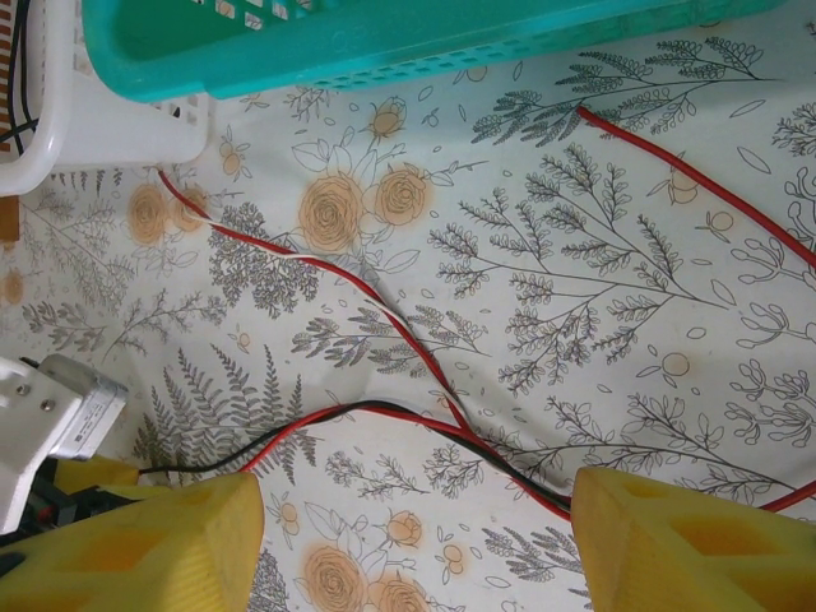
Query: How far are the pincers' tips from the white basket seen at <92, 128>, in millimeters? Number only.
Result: 212
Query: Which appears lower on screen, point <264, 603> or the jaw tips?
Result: point <264, 603>
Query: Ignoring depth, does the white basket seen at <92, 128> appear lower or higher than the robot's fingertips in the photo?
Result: higher
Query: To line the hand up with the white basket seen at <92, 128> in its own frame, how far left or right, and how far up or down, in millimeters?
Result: 137 left, 51 up
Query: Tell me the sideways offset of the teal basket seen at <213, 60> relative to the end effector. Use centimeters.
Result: 5.9 left
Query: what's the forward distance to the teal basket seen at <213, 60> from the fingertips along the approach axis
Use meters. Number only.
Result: 0.095
